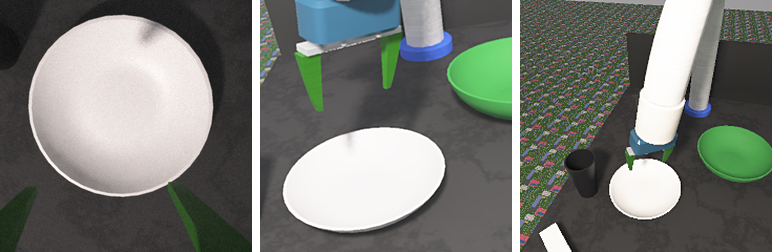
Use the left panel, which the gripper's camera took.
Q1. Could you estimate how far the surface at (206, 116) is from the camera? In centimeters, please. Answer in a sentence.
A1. Measured from the camera, the surface at (206, 116) is 20 centimeters away.

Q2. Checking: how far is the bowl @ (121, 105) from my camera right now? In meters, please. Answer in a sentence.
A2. Looking through the camera, the bowl @ (121, 105) is about 0.22 meters away.

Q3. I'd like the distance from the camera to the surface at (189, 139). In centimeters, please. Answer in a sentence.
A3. From where the picture was taken, the surface at (189, 139) is about 21 centimeters away.

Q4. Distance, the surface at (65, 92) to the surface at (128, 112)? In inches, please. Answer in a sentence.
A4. As the crow flies, the surface at (65, 92) to the surface at (128, 112) is 3 inches.

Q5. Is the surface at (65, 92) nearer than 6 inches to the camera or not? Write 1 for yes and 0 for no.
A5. 0

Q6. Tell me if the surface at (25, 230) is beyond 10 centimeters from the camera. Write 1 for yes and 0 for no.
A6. 1

